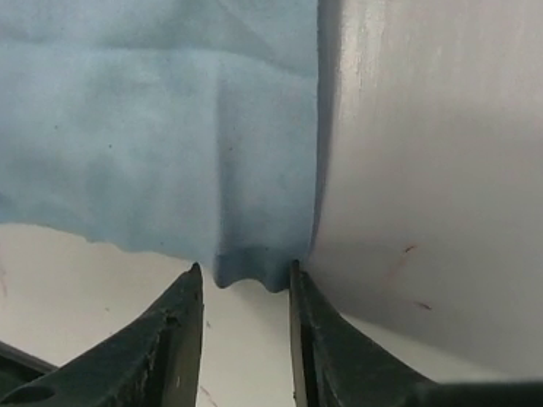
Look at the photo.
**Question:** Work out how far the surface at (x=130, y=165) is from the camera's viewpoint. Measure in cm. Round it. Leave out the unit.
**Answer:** 16

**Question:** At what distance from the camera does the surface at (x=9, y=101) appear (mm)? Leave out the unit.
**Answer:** 168

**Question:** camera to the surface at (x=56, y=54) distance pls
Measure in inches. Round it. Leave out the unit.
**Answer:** 6

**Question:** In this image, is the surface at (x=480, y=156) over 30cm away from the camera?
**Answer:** No.

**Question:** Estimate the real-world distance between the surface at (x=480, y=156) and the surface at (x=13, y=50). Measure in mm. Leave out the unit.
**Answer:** 126

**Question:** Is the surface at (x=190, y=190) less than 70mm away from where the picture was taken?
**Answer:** No.

